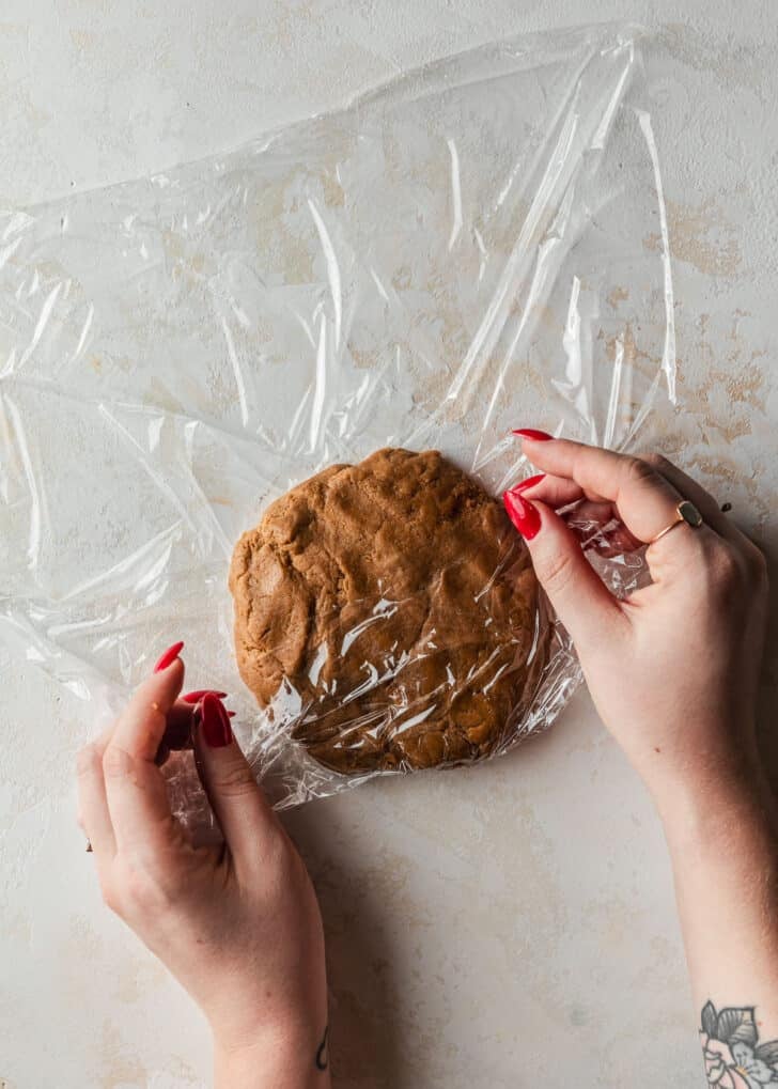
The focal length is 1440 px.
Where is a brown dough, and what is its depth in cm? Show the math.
Position in the image: (389, 615)
Edges: (307, 481), (479, 758)
Apparent size = sqrt((479 - 307)^2 + (758 - 481)^2) = 326 px
Real size: about 15.0 cm
Distance from the camera = focal length * real size / apparent size = 1440 * 15.0 / 326 = 66.3 cm
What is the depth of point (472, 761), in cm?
67.7
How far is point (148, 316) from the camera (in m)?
0.692
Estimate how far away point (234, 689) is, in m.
0.683
